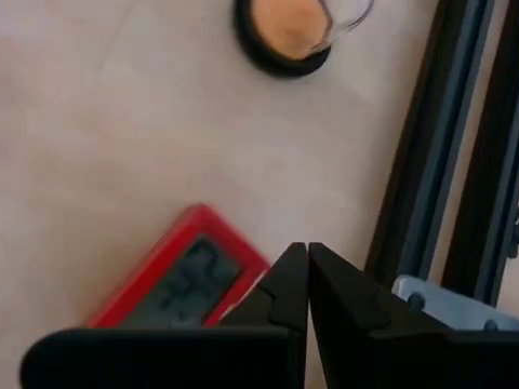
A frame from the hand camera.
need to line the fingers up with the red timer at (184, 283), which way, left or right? left
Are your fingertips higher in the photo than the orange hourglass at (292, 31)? no
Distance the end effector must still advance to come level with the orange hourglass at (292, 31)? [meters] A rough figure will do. around 0.06m
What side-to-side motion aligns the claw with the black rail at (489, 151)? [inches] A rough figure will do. 4in to the right
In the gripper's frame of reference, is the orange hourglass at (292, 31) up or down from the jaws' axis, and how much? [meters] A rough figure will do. 0.07m up
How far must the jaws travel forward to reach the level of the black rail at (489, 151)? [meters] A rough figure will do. around 0.09m
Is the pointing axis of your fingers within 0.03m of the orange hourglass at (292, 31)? no
